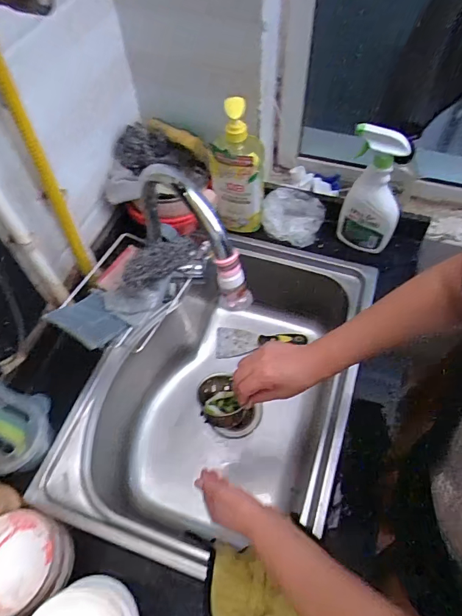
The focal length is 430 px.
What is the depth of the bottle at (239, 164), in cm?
79.2
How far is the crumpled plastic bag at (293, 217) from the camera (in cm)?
87.1
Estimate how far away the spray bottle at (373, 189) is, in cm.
75.0
